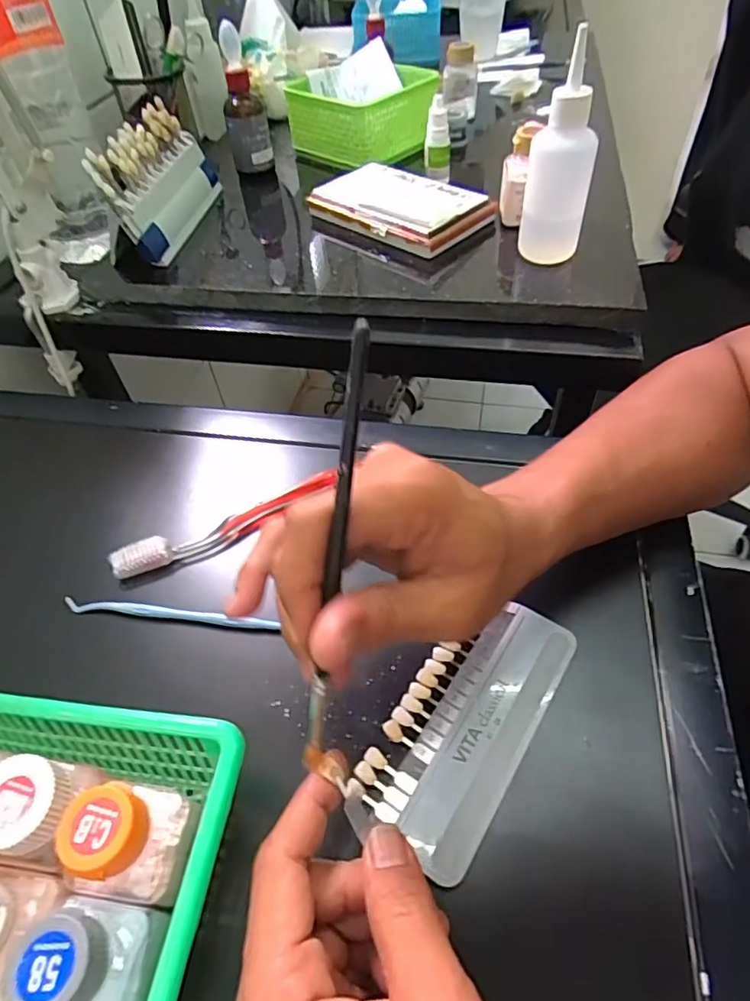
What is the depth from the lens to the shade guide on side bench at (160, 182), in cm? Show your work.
Edge pixels: (85, 149), (172, 263)
Actual size across the view ≈ 13.2 cm
Size in the image = sqrt((172 - 85)^2 + (263 - 149)^2) = 143 px
Focal length ≈ 560 px
Depth = focal length * actual size / size in the image = 560 * 13.2 / 143 = 51.7 cm
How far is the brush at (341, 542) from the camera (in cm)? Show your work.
Edge pixels: (361, 317), (312, 772)
Actual size across the view ≈ 16.6 cm
Size in the image = sqrt((361 - 312)^2 + (772 - 317)^2) = 458 px
Depth = focal length * actual size / size in the image = 560 * 16.6 / 458 = 20.3 cm
